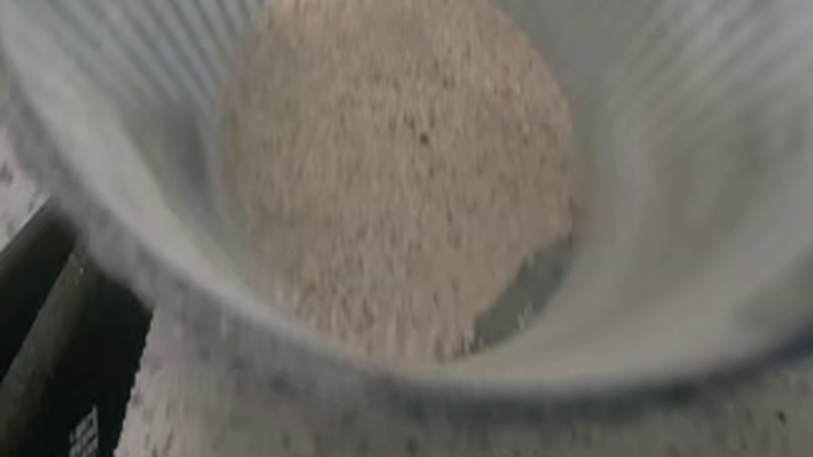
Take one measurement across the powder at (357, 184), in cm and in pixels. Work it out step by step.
Actual size ≈ 7.7 cm
Edge pixels: (268, 287), (506, 15)
Size in pixels = √((506 - 268)² + (287 - 15)²) = 361 px
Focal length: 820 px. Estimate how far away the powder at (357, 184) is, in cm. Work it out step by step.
Distance from the camera = focal length · actual size / size in pixels = 820 · 7.7 / 361 = 17.5 cm
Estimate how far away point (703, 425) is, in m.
0.157
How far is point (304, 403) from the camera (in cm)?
15.3
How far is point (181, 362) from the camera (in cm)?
15.4
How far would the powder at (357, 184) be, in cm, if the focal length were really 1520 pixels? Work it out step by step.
Distance from the camera = focal length · actual size / size in pixels = 1520 · 7.7 / 361 = 32.4 cm
